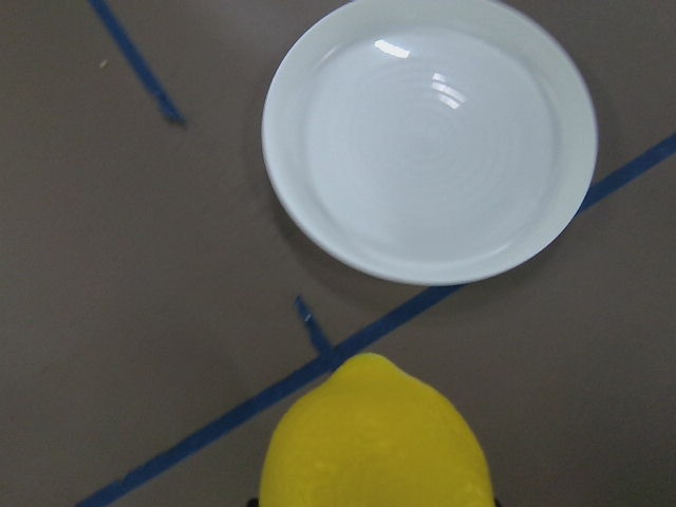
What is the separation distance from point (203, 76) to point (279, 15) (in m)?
0.063

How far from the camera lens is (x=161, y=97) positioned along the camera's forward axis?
1.008ft

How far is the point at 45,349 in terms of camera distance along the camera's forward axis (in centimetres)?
28.0

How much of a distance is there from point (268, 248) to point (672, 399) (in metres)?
0.232

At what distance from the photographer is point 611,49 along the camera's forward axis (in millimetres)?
297

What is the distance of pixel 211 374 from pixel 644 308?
0.239 m

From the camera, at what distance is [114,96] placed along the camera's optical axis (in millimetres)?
310

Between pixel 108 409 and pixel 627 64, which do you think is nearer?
pixel 108 409

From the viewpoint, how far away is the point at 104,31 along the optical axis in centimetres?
32.0

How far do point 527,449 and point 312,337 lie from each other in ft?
0.418

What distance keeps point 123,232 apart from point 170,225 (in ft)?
0.095

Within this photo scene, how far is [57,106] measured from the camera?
311 mm

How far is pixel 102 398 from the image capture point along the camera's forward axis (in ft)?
0.896

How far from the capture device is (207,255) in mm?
285

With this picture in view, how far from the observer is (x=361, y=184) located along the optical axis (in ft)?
0.934

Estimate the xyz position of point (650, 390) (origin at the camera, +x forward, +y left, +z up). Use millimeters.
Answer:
(258, -165, -71)

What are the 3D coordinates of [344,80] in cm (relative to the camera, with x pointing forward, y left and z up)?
(29.5, -0.4, 10.5)

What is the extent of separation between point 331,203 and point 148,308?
0.397 ft

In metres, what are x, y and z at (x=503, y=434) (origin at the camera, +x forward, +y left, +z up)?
(0.258, -0.087, -0.094)

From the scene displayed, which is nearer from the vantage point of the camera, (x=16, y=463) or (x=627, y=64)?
(x=16, y=463)

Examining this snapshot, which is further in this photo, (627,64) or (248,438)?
(627,64)
